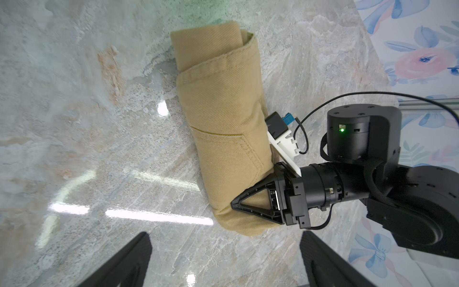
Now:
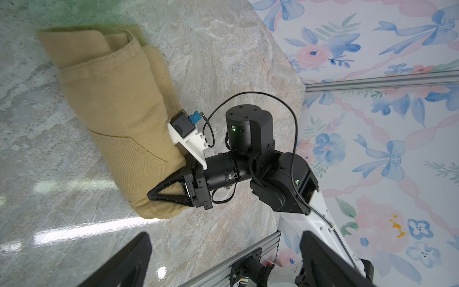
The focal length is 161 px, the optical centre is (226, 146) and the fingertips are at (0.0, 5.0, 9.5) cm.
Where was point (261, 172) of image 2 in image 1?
[383, 189]
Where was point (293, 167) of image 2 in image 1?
[452, 186]
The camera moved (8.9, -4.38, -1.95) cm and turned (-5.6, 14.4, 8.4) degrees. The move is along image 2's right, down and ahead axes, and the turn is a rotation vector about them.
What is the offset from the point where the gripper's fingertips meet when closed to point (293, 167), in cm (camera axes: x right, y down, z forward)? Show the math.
In image 1: (452, 186)
Lens distortion: small
With the camera's turn undone = (452, 186) rotated by (5.6, -14.4, -8.4) degrees = (362, 140)
Shift in x = 362 - 293 = 69 px
Pixels from centre = 362 - 226 = 136 px
Depth = (focal length * move right - pixels from centre * move ahead) / shift = (161 * 8.9 - 136 * (-1.95)) / 69 = (1432.9 - (-265.2)) / 69 = 1698.1 / 69 = 24.6 cm
Right of the camera ≈ 10.4 cm
Down from the camera ≈ 3.0 cm
Offset = (right, down, depth) - fingertips = (10.4, 3.0, 24.6) - (0.0, 5.0, 9.5) = (10.4, -2.0, 15.1) cm
Between the fingers? no
